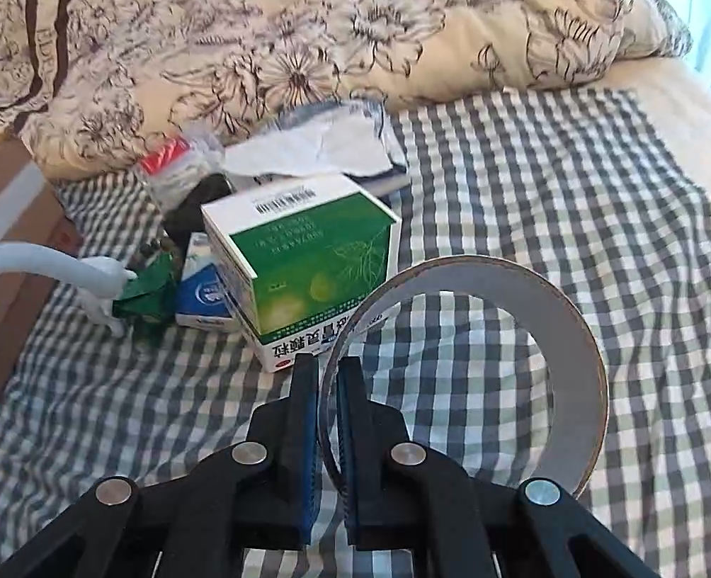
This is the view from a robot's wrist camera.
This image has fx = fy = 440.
Prompt: Who is nearer to the camera, the spot at (370, 479) or the spot at (280, 336)?
Response: spot at (370, 479)

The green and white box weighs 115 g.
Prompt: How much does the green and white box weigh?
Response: The green and white box weighs 115 g.

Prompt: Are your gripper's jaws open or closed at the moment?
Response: Nearly closed, on a ring's edge

Prompt: please estimate depth for the checked sheet at (573, 240)
Use cm. Leave out the unit.
Response: 28.1

Prompt: So how far is the spot at (370, 479) from the checked sheet at (573, 240) (cm)? Leave out the unit.
Response: 26.0

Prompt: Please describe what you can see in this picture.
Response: A black gripper holds the edge of a grey ring above a checked sheet, with a green and white box, a smaller blue and white box and other small items lying nearby, and floral bedding behind them.

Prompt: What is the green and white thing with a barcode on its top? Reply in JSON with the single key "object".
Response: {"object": "box"}

